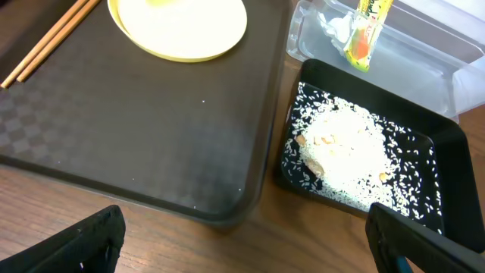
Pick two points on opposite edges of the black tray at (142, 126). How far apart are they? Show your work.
True size: about 28.1 cm
Edges: (30, 77), (273, 115)
Apparent size = sqrt((273 - 30)^2 + (115 - 77)^2) = 246 px
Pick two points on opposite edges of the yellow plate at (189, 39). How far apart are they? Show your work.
True size: about 16.8 cm
Edges: (122, 31), (245, 31)
Apparent size = 245 - 122 = 123 px
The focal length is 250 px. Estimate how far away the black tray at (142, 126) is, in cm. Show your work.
Distance from the camera = focal length * true size / apparent size = 250 * 28.1 / 246 = 28.6 cm
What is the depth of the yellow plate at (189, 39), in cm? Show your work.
Distance from the camera = focal length * true size / apparent size = 250 * 16.8 / 123 = 34.1 cm
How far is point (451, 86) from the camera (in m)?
0.442
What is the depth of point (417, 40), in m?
0.425
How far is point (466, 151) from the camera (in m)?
0.340
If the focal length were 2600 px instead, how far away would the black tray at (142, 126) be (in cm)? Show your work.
Distance from the camera = focal length * true size / apparent size = 2600 * 28.1 / 246 = 297.0 cm
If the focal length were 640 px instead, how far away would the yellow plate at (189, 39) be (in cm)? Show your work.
Distance from the camera = focal length * true size / apparent size = 640 * 16.8 / 123 = 87.4 cm
